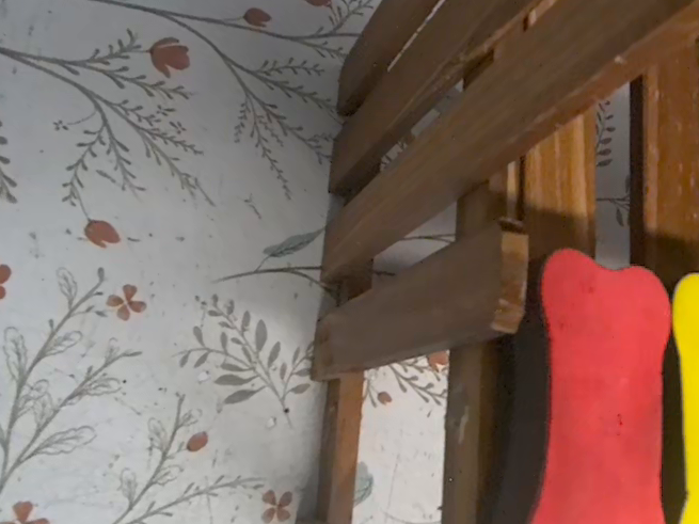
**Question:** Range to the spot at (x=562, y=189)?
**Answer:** 18.4 cm

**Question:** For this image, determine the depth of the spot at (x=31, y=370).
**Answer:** 28.0 cm

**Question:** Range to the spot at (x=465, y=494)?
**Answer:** 17.0 cm

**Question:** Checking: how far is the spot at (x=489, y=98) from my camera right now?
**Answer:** 16.7 cm

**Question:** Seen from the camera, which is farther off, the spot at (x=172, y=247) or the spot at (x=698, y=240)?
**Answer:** the spot at (x=172, y=247)

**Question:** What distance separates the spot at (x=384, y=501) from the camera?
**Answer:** 30.5 cm

